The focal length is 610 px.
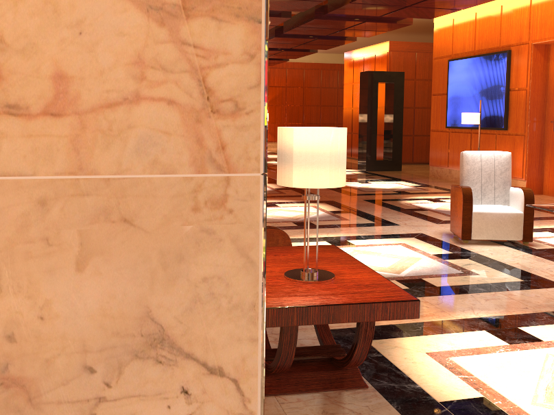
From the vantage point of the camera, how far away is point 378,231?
720cm

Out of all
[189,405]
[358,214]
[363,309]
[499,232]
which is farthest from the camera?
[358,214]

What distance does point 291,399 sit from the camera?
2.91 meters

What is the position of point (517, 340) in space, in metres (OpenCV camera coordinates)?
(1.44, 0.79, 3.75)

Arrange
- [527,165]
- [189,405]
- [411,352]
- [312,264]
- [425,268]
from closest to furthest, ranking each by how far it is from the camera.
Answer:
[189,405] → [312,264] → [411,352] → [425,268] → [527,165]

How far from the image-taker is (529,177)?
10.9m

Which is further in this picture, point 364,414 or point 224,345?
point 364,414

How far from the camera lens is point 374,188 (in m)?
11.5

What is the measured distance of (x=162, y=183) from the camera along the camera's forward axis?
1242 mm

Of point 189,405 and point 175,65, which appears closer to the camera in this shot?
point 175,65

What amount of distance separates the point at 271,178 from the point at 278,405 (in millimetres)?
10466

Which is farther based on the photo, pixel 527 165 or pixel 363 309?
pixel 527 165

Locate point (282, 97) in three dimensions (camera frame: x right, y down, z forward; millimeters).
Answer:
(254, -4796, 26252)

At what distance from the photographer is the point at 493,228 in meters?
6.49

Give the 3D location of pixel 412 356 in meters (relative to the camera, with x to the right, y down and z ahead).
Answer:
(0.75, 0.82, 3.46)

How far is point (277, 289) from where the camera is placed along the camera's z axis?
9.18 feet

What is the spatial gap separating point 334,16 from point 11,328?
38.4 ft

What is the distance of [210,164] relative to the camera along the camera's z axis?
1.26 meters

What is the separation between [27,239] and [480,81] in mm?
11792

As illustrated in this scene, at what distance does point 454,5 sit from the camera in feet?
34.0

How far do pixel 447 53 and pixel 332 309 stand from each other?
11557 millimetres

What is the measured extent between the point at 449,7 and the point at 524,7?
131 cm

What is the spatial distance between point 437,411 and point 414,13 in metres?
9.68
